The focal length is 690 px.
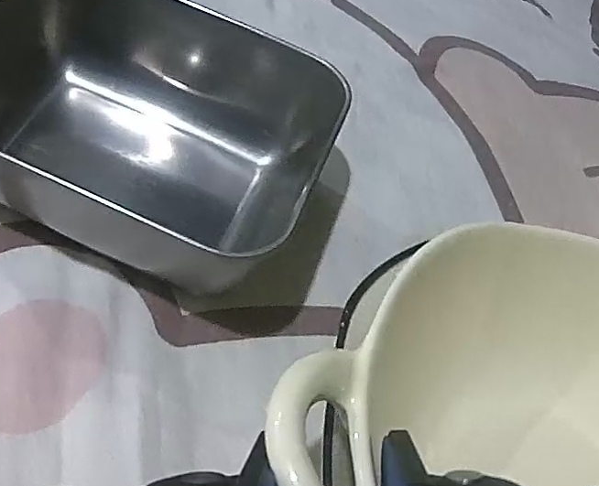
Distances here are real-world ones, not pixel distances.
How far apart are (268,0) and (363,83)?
72mm

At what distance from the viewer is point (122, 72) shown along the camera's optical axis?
26.9 centimetres

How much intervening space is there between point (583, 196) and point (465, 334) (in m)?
0.17

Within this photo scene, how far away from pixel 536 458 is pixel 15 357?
16.9cm

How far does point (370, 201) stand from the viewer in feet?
0.92

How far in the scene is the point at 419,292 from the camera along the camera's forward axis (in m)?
0.19

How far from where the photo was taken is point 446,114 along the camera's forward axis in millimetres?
332

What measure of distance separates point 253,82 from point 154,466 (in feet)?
0.48

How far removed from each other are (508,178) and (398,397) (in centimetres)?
17.1

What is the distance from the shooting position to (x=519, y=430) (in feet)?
0.69

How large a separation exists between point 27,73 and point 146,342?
0.12 m

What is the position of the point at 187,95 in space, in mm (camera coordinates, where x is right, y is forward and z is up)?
(-45, 269, 59)

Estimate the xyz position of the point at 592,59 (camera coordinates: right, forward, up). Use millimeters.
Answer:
(199, 431, 130)

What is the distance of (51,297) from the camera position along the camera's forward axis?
21.1 centimetres

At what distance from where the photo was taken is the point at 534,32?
1.384 feet

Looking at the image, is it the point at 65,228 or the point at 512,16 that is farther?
the point at 512,16

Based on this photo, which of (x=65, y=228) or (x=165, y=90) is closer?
(x=65, y=228)

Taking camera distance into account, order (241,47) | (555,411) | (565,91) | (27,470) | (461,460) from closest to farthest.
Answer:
(27,470)
(461,460)
(555,411)
(241,47)
(565,91)

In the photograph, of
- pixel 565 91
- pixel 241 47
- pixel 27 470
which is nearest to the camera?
pixel 27 470

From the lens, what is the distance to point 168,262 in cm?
20.2

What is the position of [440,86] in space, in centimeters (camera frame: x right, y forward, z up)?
(7.2, 34.5, 8.2)

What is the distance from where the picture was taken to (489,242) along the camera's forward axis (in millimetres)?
202

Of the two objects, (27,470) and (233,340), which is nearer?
(27,470)
